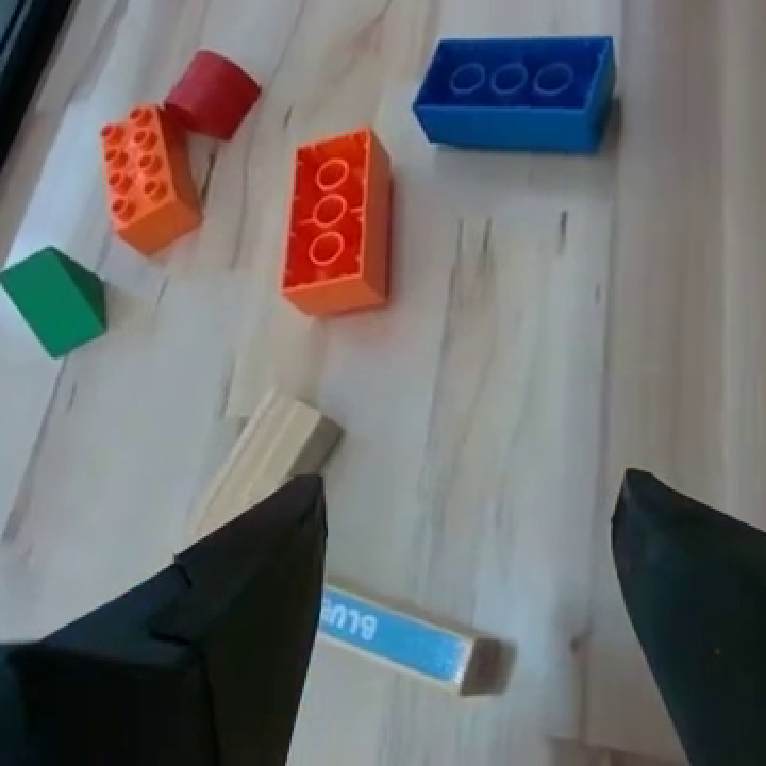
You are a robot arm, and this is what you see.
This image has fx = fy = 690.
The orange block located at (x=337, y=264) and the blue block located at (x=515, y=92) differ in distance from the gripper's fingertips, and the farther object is the blue block.
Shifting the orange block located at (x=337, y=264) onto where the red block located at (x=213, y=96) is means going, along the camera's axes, 2.4 inches left, 3.4 inches up and 2.7 inches forward.
